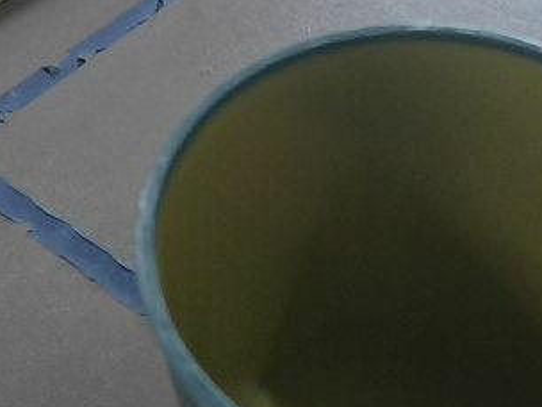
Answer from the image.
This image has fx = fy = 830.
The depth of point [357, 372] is 19cm.
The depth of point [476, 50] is 13cm.
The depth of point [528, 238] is 15cm.
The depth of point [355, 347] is 19cm.
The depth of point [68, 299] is 22cm.
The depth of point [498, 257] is 16cm.
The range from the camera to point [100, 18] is 30cm.
